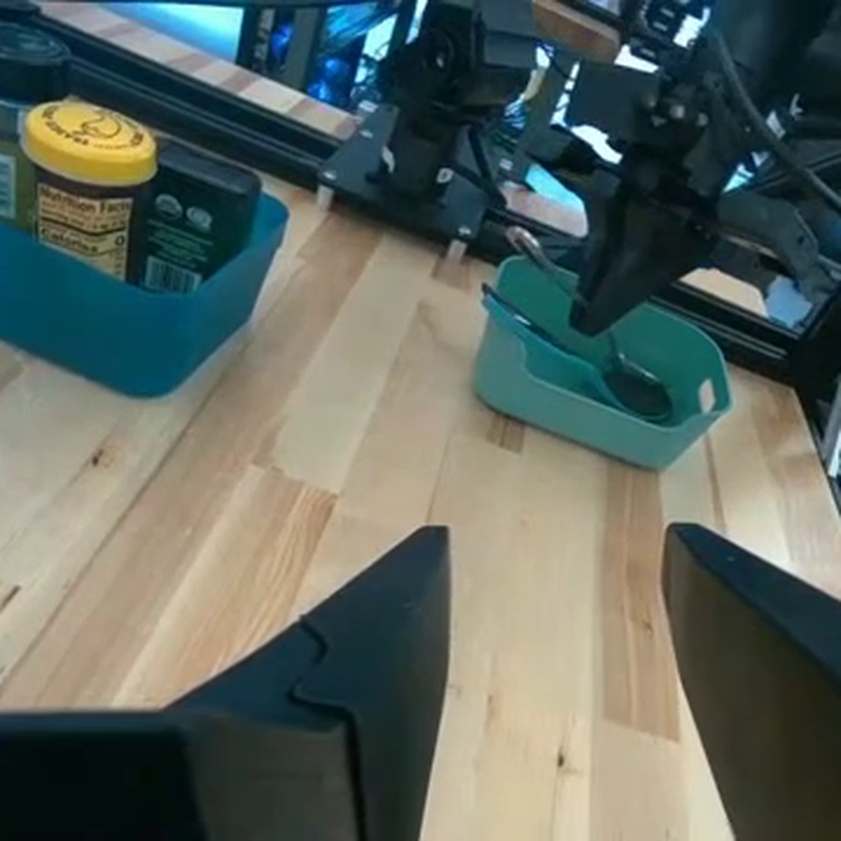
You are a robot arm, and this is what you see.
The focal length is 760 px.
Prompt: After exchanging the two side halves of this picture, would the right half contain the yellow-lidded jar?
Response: yes

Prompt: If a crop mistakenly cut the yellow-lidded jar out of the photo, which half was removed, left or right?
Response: left

